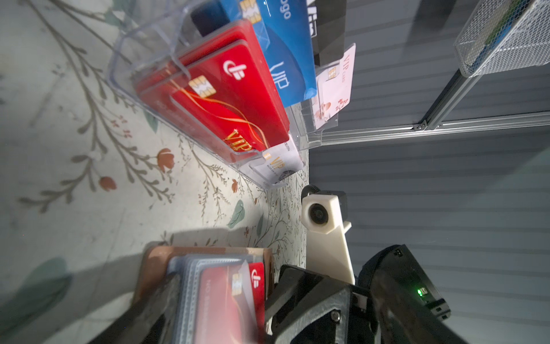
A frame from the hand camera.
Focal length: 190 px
<question>how far away is the surface at <373, 135> from the surface at <392, 125>
A. 2.8 in B. 1.4 in</question>
<answer>A. 2.8 in</answer>
<question>how far away is the surface at <281, 332> from the surface at <71, 132>
A. 5.6 in B. 3.3 in</question>
<answer>A. 5.6 in</answer>
<question>how far away is the surface at <116, 193> from the surface at <368, 308>
A. 7.7 in B. 30.7 in C. 15.4 in</question>
<answer>A. 7.7 in</answer>
